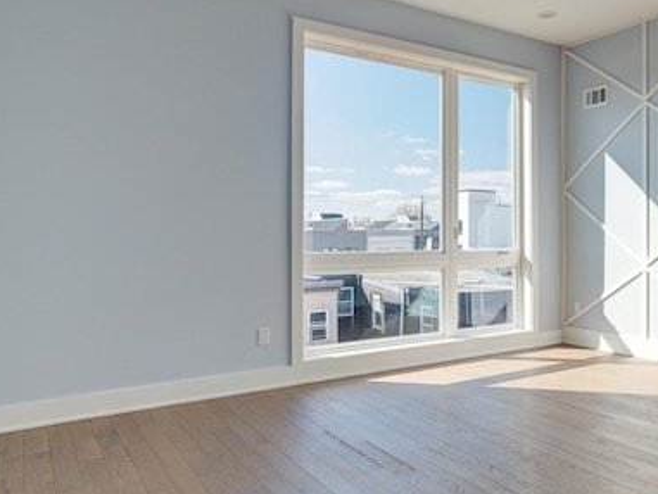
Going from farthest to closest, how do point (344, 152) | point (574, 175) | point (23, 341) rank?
point (574, 175) → point (344, 152) → point (23, 341)

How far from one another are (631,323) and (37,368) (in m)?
4.65

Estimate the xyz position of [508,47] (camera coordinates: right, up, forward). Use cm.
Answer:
(174, 193, 514)

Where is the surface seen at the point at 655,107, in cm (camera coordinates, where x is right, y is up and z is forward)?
(287, 122, 453)

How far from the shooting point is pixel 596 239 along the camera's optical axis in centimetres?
514

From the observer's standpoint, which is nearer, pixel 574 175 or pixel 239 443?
pixel 239 443

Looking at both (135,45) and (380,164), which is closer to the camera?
(135,45)

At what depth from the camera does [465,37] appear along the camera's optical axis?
489 cm

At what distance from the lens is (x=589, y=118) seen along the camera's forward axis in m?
5.16

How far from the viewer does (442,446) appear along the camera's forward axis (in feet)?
9.50

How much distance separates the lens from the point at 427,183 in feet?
16.1

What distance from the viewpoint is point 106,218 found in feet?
11.7

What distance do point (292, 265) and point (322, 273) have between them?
0.34m

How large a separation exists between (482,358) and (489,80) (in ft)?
8.71

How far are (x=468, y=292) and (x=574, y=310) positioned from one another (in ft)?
3.90

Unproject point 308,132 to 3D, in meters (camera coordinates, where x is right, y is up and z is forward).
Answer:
(-0.14, 0.90, 4.35)

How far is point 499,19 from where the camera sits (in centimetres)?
483

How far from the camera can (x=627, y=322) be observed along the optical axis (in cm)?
485

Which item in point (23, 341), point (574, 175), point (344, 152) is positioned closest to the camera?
point (23, 341)

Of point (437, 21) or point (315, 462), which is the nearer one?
point (315, 462)

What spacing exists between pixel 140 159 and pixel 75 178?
385mm

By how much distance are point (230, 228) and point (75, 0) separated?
1638 mm

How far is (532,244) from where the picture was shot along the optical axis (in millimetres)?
5317
